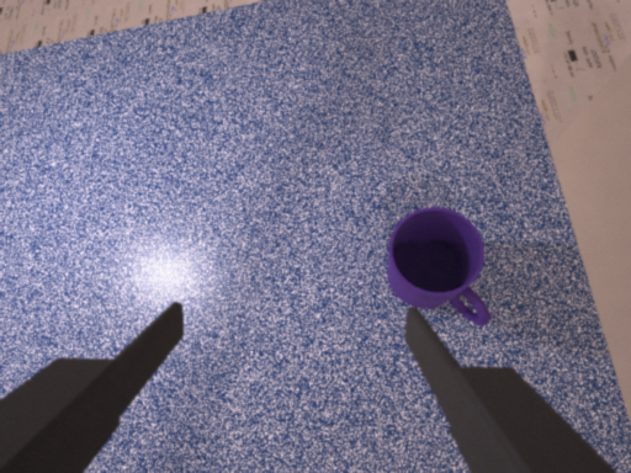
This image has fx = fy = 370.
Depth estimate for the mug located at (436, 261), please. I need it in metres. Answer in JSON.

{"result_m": 0.425}

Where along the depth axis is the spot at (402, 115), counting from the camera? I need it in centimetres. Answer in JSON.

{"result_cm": 49.2}

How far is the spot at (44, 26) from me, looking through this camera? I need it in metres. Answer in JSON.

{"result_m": 1.895}

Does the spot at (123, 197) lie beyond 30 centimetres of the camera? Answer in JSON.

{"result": true}

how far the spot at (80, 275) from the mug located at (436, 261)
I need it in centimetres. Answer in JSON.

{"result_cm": 45.9}

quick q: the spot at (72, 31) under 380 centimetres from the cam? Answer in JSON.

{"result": true}

